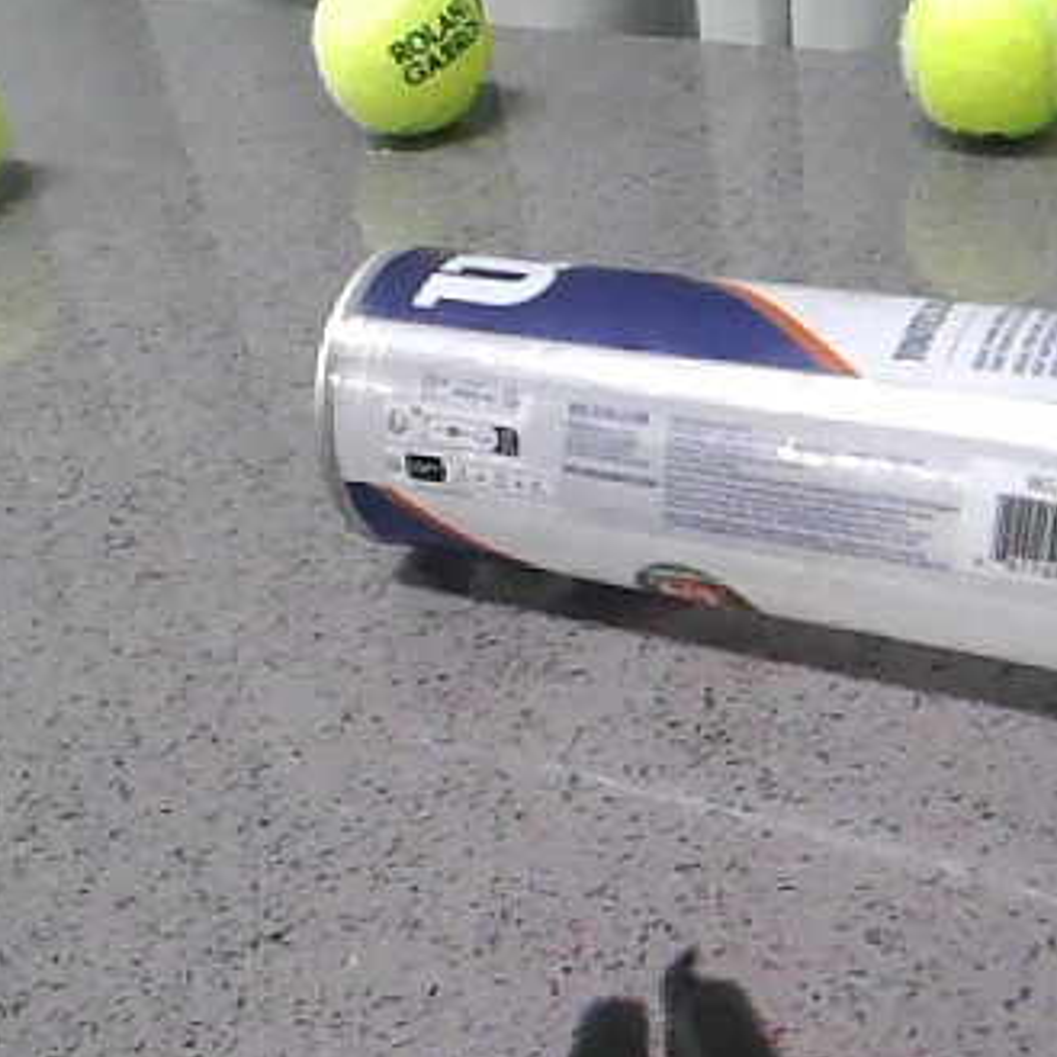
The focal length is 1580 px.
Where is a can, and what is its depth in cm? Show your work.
Position in the image: (1029, 486)
Edges: (782, 614), (816, 288)
Span in pixels = sqrt((816 - 782)**2 + (614 - 288)**2) = 328 px
Physical span ~ 6.9 cm
Distance from the camera = focal length * physical span / span in pixels = 1580 * 6.9 / 328 = 33.2 cm
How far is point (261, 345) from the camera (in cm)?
51.4
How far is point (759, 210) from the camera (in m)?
0.550
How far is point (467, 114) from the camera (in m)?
0.650
